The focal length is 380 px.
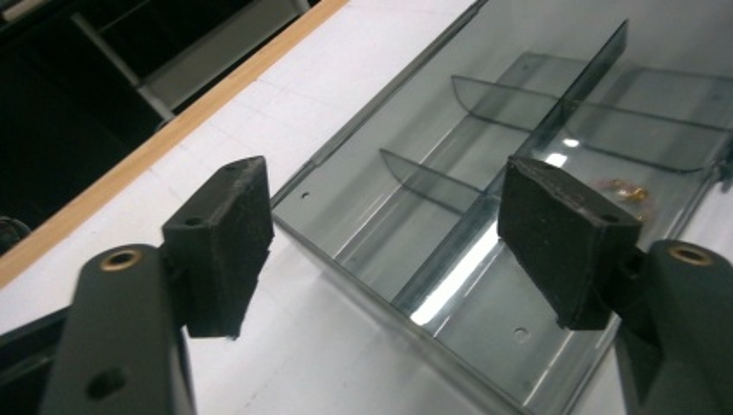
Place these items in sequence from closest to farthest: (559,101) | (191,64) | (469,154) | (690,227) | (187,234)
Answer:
(187,234)
(690,227)
(559,101)
(469,154)
(191,64)

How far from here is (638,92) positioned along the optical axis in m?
0.180

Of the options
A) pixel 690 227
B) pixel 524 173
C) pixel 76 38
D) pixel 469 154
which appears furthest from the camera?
pixel 76 38

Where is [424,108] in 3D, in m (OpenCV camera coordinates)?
(0.030, -0.052, 0.195)

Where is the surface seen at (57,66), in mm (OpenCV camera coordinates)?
(-979, -448, 1178)

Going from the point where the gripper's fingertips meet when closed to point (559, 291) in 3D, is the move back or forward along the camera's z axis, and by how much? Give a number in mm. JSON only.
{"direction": "back", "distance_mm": 24}

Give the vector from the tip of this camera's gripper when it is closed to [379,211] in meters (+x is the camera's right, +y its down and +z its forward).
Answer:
(0.001, 0.006, 0.084)

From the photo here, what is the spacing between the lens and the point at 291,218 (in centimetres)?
16.2

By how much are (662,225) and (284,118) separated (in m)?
0.238

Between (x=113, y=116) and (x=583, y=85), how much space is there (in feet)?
5.104

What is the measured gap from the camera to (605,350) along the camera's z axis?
0.122 m

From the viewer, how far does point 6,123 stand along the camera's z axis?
48.85 inches

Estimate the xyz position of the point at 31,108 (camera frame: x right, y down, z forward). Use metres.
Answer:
(-1.096, -0.327, 1.217)

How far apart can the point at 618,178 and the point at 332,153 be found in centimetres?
12.1

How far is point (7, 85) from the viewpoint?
1158 millimetres

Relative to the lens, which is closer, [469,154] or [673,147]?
[673,147]

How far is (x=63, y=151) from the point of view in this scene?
1343mm

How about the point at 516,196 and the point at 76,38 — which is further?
the point at 76,38

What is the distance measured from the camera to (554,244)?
8.6 centimetres

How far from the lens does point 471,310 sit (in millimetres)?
146

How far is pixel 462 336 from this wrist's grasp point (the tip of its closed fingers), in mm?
70

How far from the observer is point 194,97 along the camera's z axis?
4.920 ft

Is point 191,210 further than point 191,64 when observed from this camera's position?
No

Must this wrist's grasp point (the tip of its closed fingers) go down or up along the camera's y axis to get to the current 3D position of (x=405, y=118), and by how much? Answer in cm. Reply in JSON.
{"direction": "up", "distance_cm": 4.0}

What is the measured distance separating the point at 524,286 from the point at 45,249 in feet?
1.268

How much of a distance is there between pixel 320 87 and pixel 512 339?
23.1 centimetres

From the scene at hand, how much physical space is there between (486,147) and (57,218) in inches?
15.40
